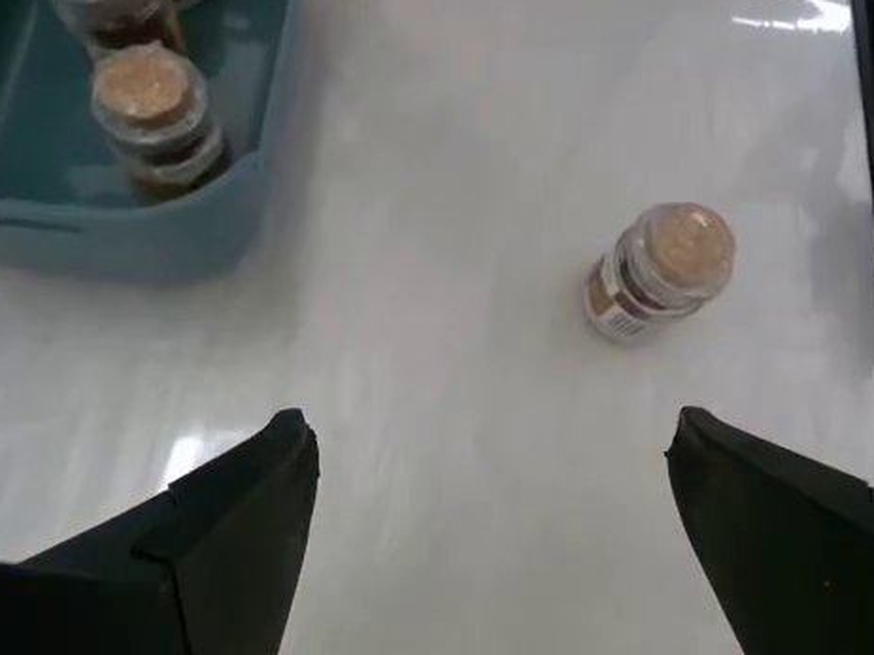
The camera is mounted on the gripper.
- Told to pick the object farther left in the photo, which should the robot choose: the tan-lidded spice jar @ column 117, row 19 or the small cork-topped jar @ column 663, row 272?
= the tan-lidded spice jar
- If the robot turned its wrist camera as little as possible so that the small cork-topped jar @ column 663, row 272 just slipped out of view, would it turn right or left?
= left
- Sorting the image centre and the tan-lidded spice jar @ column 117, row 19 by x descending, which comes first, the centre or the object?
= the centre
